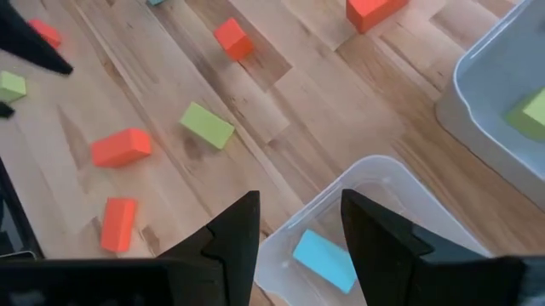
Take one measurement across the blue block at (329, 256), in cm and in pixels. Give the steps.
Physical size ≈ 3.2 cm
Edge pixels: (318, 274), (337, 246)
Size in pixels = √((337 - 318)² + (274 - 246)²) = 34 px
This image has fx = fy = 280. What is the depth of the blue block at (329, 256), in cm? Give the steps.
Distance from the camera = focal length · physical size / size in pixels = 280 · 3.2 / 34 = 26.4 cm
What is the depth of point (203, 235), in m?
0.069
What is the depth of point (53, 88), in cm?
40.9
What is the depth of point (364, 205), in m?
0.089
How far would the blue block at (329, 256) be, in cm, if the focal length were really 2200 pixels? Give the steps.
Distance from the camera = focal length · physical size / size in pixels = 2200 · 3.2 / 34 = 207.1 cm
